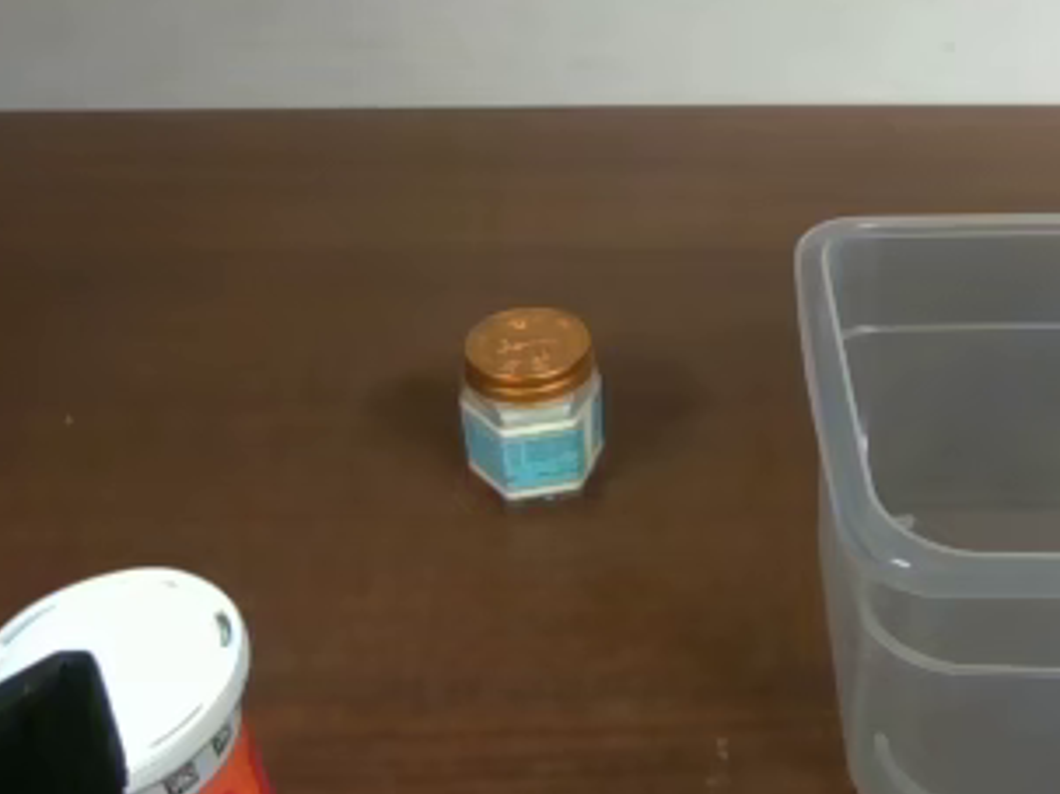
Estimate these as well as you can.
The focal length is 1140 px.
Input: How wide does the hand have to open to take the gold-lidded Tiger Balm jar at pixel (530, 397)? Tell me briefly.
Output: Looks like 0.041 metres.
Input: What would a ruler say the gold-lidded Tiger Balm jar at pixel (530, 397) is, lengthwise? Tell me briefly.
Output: It measures roughly 0.059 metres.
